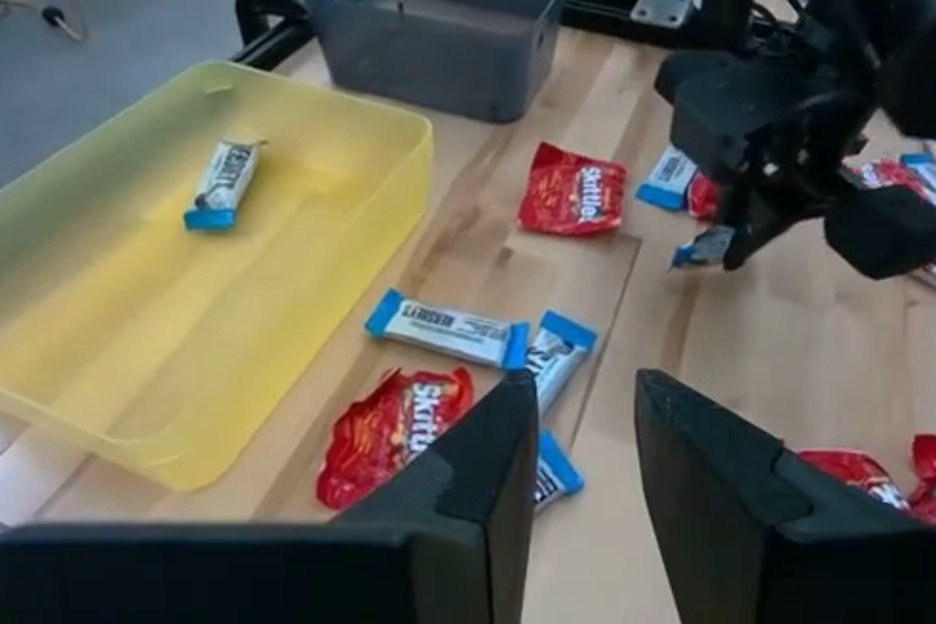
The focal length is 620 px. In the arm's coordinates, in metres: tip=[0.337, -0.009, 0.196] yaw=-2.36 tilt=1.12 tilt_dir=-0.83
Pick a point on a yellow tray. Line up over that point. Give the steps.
Yellow tray: at (33, 301)
Spot straight below the gripper: below the image
Error right in the image ≈ -0.290 m
Error up in the image ≈ 0.182 m
Image right, in the arm's axes = (cos(yaw), sin(yaw)) = (cos(-2.36), sin(-2.36)) = (-0.710, -0.704)
Image up, in the arm's axes = (-sin(yaw), cos(yaw)) = (0.704, -0.710)
Move = error right × image right + error up × image up = -0.290 × (-0.710, -0.704) + 0.182 × (0.704, -0.710) = (0.334, 0.075) m
Target = tip + move = (0.337, -0.009) + (0.334, 0.075) = (0.671, 0.066) m
Length of the move = √(0.334² + 0.075²) = 0.342 m
Lined up before the move (within 0.02 m)? 0.342 ≥ 0.02, so no
